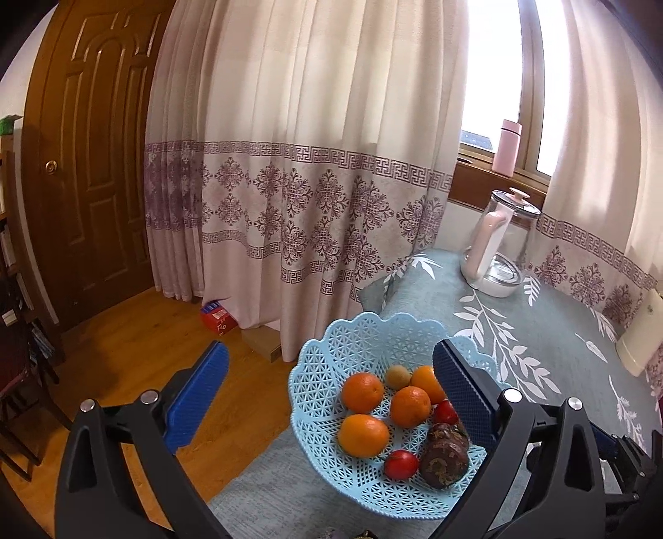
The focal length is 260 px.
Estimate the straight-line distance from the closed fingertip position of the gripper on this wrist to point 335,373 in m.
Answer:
0.12

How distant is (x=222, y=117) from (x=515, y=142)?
1.03 meters

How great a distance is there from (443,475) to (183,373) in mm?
188

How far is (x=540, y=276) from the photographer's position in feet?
1.67

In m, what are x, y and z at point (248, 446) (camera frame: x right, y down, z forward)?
(-0.301, 0.651, 0.754)

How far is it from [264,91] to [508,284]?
91.5 cm

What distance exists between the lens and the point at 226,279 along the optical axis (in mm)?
1195

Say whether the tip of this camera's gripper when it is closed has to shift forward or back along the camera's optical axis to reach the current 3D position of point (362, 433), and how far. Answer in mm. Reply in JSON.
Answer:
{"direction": "forward", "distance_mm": 37}

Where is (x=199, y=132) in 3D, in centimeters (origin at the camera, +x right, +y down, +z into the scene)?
(-60.5, -65.5, 95.7)

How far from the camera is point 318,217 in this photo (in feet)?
2.57

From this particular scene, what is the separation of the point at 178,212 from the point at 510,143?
1381mm

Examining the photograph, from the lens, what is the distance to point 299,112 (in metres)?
0.62

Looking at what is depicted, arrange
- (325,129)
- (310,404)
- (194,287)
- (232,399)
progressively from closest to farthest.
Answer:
(310,404) → (325,129) → (232,399) → (194,287)

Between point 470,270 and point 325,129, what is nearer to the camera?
point 470,270

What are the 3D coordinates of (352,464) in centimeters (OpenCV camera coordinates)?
(1.9, 15.4, 16.1)

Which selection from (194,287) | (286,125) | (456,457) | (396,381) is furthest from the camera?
(194,287)

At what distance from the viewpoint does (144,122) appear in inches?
38.79

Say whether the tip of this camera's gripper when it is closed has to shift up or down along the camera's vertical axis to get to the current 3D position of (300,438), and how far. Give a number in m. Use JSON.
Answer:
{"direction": "down", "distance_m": 0.071}

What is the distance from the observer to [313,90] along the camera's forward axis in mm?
589

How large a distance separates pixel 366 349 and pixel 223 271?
3.476 feet

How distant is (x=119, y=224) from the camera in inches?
43.69

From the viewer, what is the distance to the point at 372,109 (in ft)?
1.90

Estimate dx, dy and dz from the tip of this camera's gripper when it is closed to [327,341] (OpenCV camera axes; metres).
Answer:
(-0.001, 0.031, 0.106)

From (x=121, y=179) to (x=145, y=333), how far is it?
34.98 inches

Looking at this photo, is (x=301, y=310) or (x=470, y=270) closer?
(x=470, y=270)

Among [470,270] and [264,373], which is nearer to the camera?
[470,270]

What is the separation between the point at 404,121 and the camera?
1.813ft
